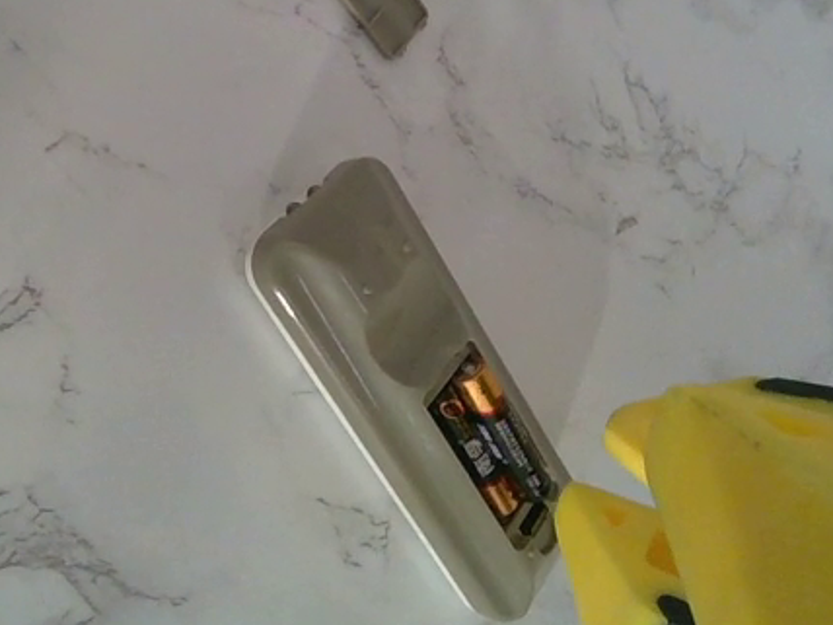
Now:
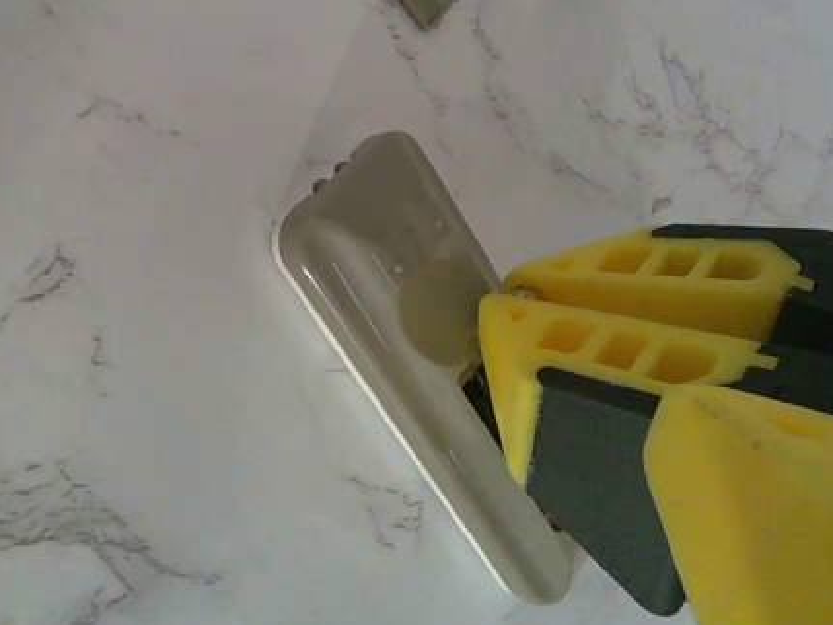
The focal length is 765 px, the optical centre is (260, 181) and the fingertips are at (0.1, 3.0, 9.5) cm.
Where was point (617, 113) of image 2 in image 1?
[582, 136]
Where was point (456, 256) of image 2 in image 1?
[423, 279]
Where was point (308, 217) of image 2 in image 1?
[280, 240]
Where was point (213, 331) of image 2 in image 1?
[182, 356]
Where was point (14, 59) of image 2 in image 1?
out of view
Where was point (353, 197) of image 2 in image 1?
[324, 220]
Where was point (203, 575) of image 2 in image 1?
[170, 596]
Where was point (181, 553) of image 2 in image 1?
[148, 576]
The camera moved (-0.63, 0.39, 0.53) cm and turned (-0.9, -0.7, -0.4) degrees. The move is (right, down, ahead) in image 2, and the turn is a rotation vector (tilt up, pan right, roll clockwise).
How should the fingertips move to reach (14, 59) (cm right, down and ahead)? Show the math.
Match in image 1: out of view, so can't triangulate
Estimated depth ≈ 15.8 cm
Right of the camera = (x - centre x) * depth / focal length = (14 - 260) * 15.8 / 765 = -5.1 cm
Down from the camera = (y - centre y) * depth / focal length = (59 - 181) * 15.8 / 765 = -2.5 cm
Offset = (right, down, depth) - fingertips = (-5.1, -2.5, 15.8) - (0.1, 3.0, 9.5) = (-5.2, -5.5, 6.3) cm
Between the fingers? no
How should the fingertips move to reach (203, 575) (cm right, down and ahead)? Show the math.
Match in image 1: (170, 596)
Lens distortion: small
Corrected for the turn = (170, 596) rotated by (0.9, 0.7, 0.4) degrees = (177, 579)
Shift in x = 177 - 203 = -26 px
Pixels from centre = 177 - 260 = -83 px
Depth = (focal length * move right - pixels from centre * move ahead) / shift = (765 * (-0.63) - (-83) * 0.53) / (-26) = (-481.95 - (-43.99)) / (-26) = -437.96 / (-26) = 16.8 cm
Right of the camera = (x - centre x) * depth / focal length = (203 - 260) * 16.8 / 765 = -1.3 cm
Down from the camera = (y - centre y) * depth / focal length = (575 - 181) * 16.8 / 765 = 8.7 cm
Offset = (right, down, depth) - fingertips = (-1.3, 8.7, 16.8) - (0.1, 3.0, 9.5) = (-1.4, 5.7, 7.3) cm
Between the fingers? no
